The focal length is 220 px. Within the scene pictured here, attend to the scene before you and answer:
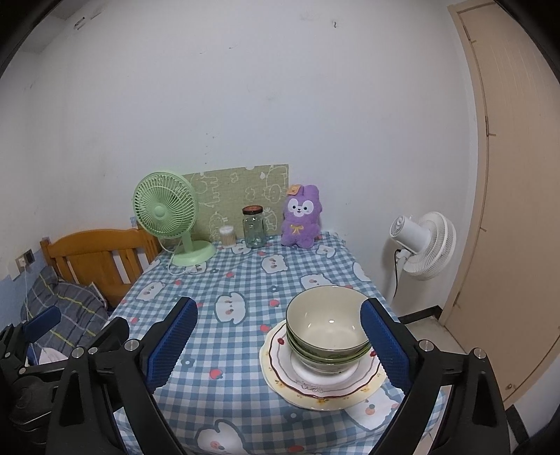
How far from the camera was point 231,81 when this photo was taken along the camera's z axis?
60.5 cm

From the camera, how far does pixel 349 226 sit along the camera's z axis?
2.851 ft

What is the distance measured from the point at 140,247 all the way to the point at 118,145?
46.2cm

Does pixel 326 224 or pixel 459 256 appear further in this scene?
pixel 459 256

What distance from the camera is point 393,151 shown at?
748 millimetres

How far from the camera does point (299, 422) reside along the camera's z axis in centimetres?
22.7

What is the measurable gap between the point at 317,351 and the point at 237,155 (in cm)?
69.2

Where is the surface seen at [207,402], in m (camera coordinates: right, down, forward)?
(-0.114, 0.258, 0.260)

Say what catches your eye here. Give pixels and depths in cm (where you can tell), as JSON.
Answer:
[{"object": "small swab pot", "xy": [226, 235], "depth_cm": 76.1}, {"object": "green fan", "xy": [168, 217], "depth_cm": 56.8}, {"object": "table", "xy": [245, 279], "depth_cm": 59.0}, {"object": "glass jar", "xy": [253, 228]}, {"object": "purple plush", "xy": [300, 217], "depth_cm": 72.6}, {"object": "white floor fan", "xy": [424, 245], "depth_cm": 69.4}]

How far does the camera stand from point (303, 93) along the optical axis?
645 mm

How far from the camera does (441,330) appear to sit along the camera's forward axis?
1063 millimetres

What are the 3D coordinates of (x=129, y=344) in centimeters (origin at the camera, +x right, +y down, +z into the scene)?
(-6.2, 4.3, 6.6)

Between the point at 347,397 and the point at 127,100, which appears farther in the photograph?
the point at 127,100

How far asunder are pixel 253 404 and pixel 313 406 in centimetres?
10.1

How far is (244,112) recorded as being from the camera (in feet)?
2.171

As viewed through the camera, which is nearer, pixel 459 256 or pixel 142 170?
pixel 142 170

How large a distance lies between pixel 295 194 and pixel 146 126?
64.8cm

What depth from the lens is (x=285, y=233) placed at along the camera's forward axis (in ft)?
2.490
